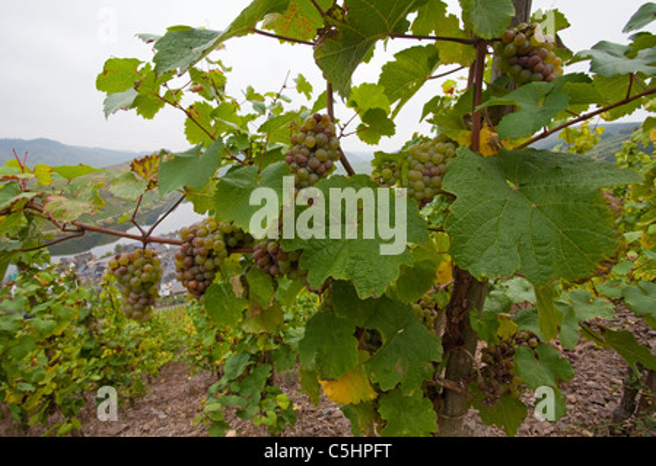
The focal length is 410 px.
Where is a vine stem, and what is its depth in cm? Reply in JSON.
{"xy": [478, 95], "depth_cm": 41.5}
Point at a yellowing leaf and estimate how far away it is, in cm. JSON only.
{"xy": [349, 388], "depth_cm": 53.9}
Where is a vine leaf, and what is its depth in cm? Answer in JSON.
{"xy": [531, 213], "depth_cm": 36.9}
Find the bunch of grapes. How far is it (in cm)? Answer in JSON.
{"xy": [206, 252], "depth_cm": 47.4}
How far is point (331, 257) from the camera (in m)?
0.397
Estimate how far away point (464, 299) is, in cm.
53.4
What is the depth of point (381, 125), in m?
0.530
